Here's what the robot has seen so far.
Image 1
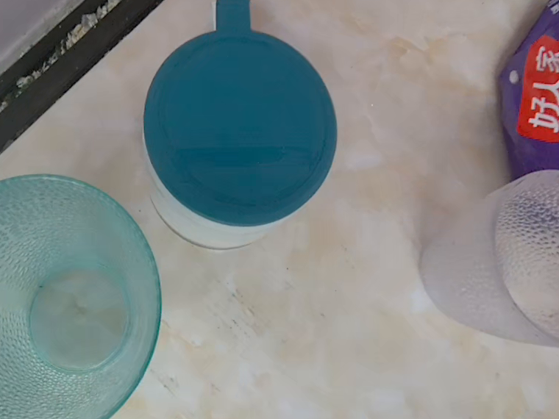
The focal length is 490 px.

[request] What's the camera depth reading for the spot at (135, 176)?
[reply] about 0.272m
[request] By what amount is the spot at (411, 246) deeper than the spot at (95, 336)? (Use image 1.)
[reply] about 0.060m
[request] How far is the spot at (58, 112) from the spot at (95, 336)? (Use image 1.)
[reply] about 0.120m
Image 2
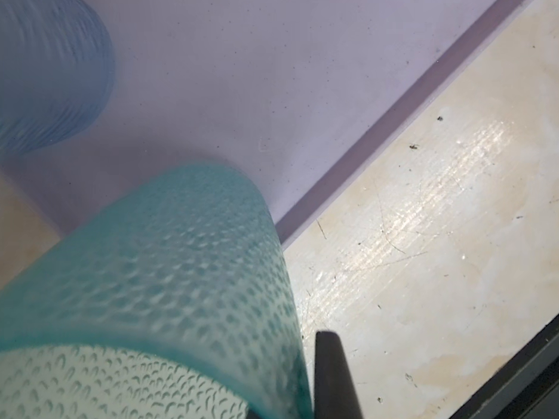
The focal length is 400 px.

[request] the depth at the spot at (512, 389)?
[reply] about 0.211m
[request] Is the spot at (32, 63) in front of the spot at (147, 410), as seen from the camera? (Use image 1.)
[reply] nope
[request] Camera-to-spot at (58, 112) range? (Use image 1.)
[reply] about 0.267m
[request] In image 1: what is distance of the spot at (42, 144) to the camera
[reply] about 0.262m
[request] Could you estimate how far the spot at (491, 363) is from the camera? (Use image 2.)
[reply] about 0.210m
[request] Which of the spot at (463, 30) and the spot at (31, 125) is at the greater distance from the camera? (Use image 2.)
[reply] the spot at (463, 30)
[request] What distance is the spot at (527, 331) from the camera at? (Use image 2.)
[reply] about 0.205m
